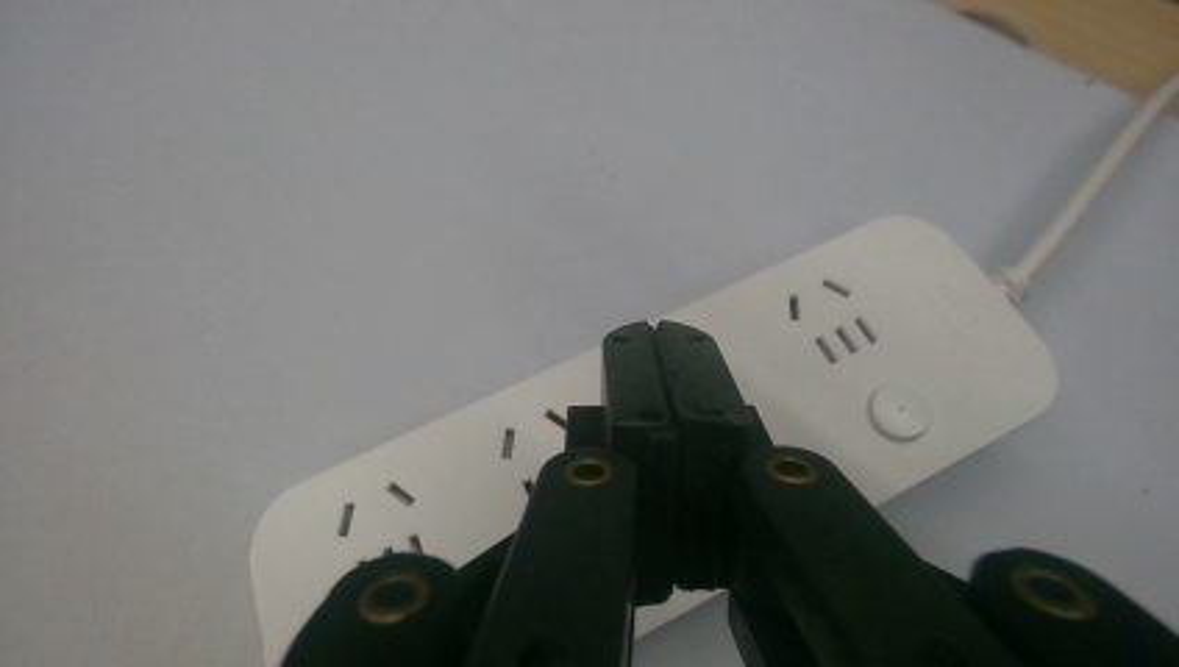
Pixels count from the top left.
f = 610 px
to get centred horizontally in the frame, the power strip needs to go left.
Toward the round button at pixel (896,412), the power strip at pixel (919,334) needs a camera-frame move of 11mm to the left, 19mm down and 10mm back.
